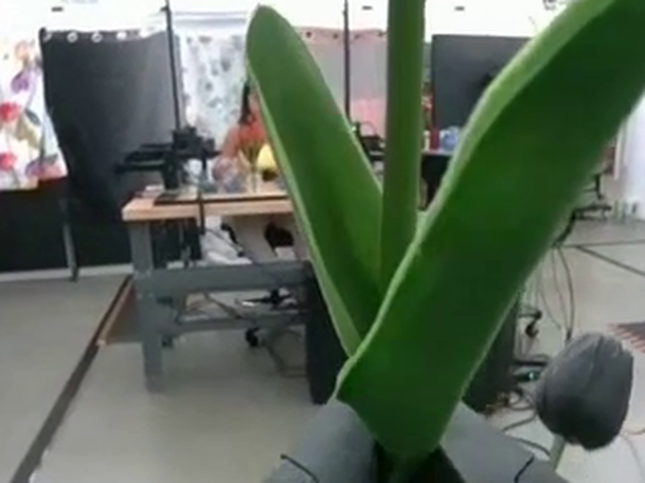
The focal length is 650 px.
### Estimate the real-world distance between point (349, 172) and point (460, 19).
497 cm

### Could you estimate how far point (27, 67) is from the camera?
473 cm

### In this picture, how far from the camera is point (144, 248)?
290 cm

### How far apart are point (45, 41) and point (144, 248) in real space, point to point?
246 cm

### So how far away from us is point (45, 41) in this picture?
459 cm

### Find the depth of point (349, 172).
10 cm

